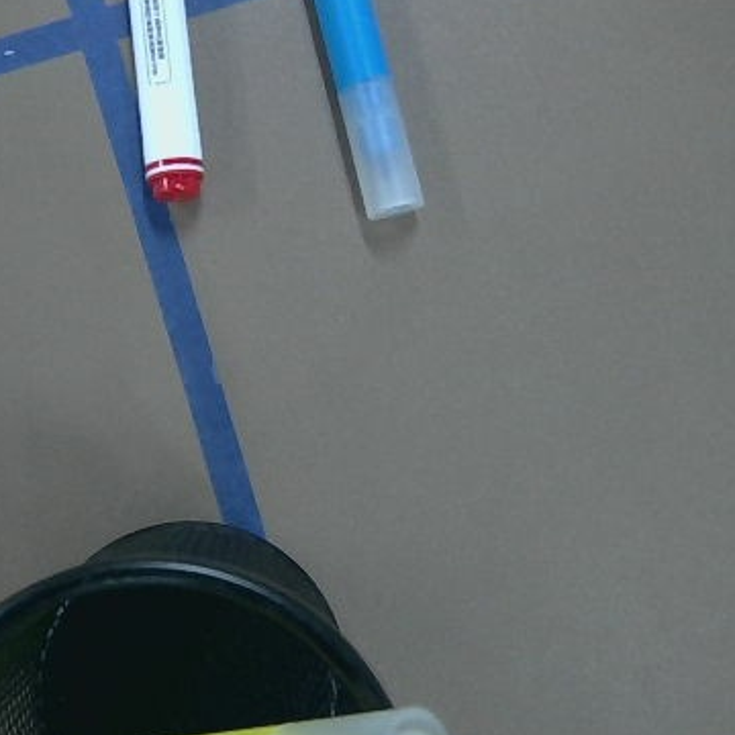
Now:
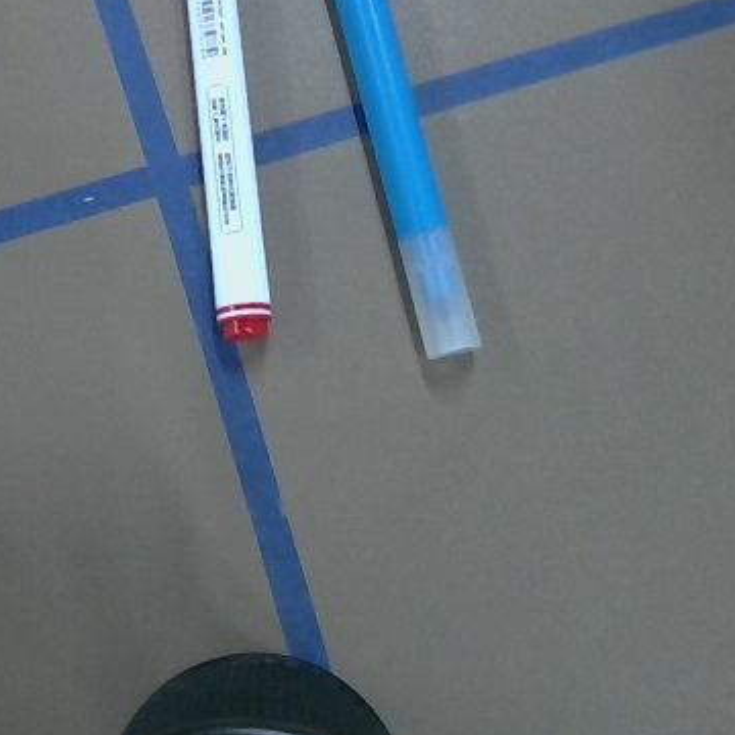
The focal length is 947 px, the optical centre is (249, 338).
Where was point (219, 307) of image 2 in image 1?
[148, 163]
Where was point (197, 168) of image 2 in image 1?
[124, 19]
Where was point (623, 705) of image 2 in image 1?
[565, 570]
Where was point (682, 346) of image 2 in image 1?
[633, 204]
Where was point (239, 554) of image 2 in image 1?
[172, 422]
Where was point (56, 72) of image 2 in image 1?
out of view
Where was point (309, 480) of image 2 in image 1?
[244, 346]
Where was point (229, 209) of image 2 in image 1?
[157, 58]
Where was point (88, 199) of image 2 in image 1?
[9, 52]
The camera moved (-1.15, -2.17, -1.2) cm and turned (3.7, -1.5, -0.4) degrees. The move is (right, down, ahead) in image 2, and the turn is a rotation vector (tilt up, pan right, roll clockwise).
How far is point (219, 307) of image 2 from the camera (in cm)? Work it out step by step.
In image 1: (148, 163)
Lens distortion: small
With the camera's turn undone = (148, 163) rotated by (-3.7, 1.5, 0.4) degrees = (175, 225)
Shift in y = 225 - 307 = -82 px
Pixels from centre = 225 - 338 = -113 px
Depth = (focal length * move down - pixels from centre * move ahead) / shift = (947 * (-2.17) - (-113) * (-1.2)) / (-82) = (-2054.99 - 135.6) / (-82) = -2190.59 / (-82) = 26.7 cm
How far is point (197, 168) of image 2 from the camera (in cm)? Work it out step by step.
In image 1: (124, 19)
Lens distortion: small
With the camera's turn undone = (124, 19) rotated by (-3.7, 1.5, 0.4) degrees = (153, 86)
Shift in y = 86 - 168 = -82 px
Pixels from centre = 86 - 338 = -252 px
Depth = (focal length * move down - pixels from centre * move ahead) / shift = (947 * (-2.17) - (-252) * (-1.2)) / (-82) = (-2054.99 - 302.4) / (-82) = -2357.39 / (-82) = 28.7 cm
